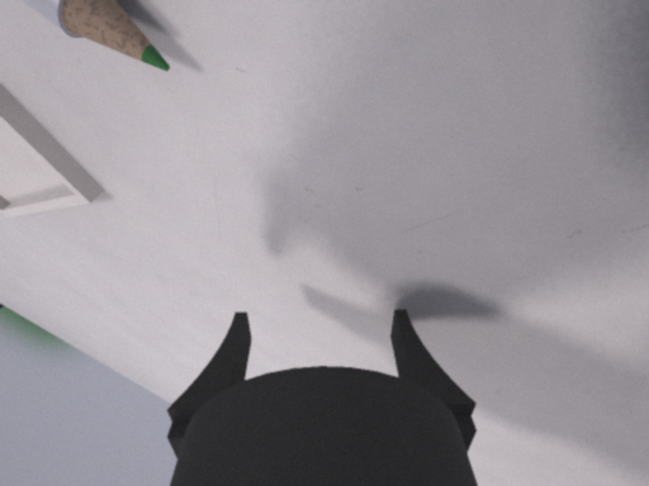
Could you tell me how far apart the spot at pixel x=127, y=104 and the spot at pixel x=208, y=204 really are, in cm? Roughly is fine. approximately 5 centimeters
Could you tell me how far apart the spot at pixel x=562, y=89 and the spot at pixel x=462, y=457 really are, in cm? Roughly is fine. approximately 9 centimeters
Could you tell me how far apart the spot at pixel x=15, y=203 and the spot at pixel x=37, y=62 really are, in cm? Roughly is fine. approximately 17 centimeters
Which is farther from the spot the photo was taken from, the spot at pixel x=208, y=204 or the spot at pixel x=127, y=104? the spot at pixel x=208, y=204
Which is closer to where the photo was taken from, the spot at pixel x=562, y=89 or the spot at pixel x=15, y=203? the spot at pixel x=562, y=89
Looking at this photo, what's the depth of the spot at pixel x=37, y=62, in cm? Roughly is fine. approximately 14 centimeters
From this vantage point, how far off is the spot at pixel x=462, y=457, in cm? Roughly is fine. approximately 9 centimeters
Tell me the distance from the viewpoint to the spot at pixel x=70, y=66. [cm] Roughly is fine. approximately 13 centimeters
